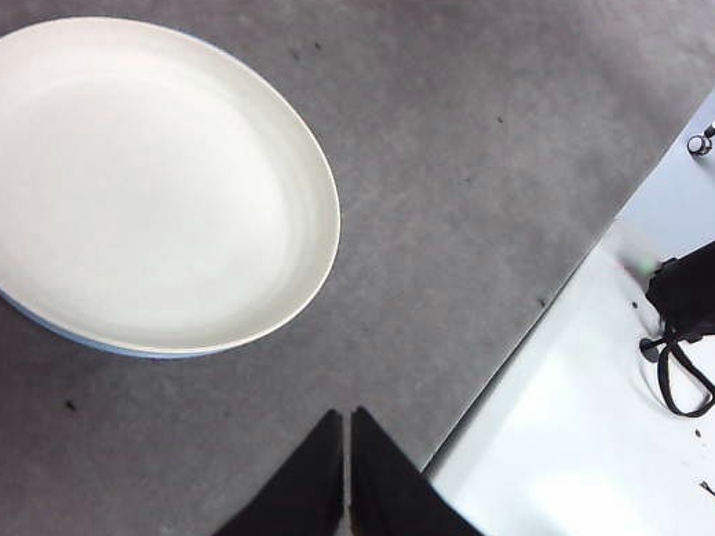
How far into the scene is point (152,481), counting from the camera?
0.291 meters

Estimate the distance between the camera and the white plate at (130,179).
0.343 meters

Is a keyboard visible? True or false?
False

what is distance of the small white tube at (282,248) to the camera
Small white tube not visible

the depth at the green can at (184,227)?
Not in view

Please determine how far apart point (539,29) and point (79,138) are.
0.449 meters

